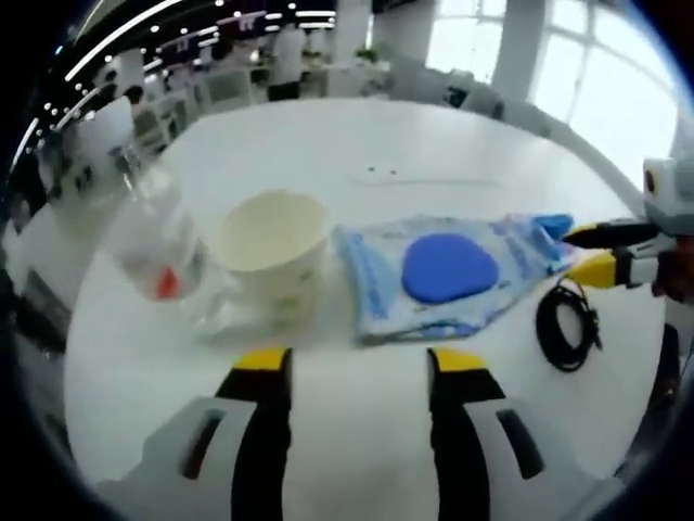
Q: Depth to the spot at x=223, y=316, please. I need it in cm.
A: About 17.3 centimeters
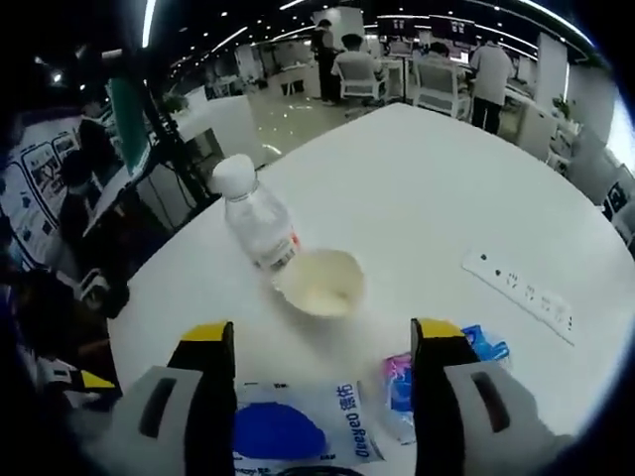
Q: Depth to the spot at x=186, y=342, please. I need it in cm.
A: About 7.0 centimeters
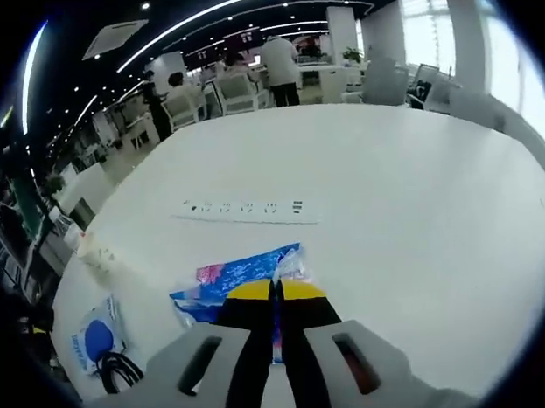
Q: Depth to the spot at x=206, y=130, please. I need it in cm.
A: About 70.5 centimeters
